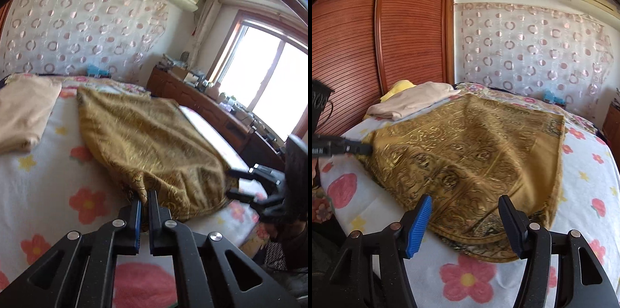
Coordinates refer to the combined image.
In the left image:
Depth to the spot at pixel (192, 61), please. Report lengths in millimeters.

1862

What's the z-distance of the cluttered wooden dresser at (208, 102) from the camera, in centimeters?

143.3

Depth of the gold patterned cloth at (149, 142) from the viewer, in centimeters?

24.4

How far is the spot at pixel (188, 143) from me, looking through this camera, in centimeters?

28.1

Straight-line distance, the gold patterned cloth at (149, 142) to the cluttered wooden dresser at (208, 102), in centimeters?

143.4

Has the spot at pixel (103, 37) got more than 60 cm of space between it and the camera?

Yes

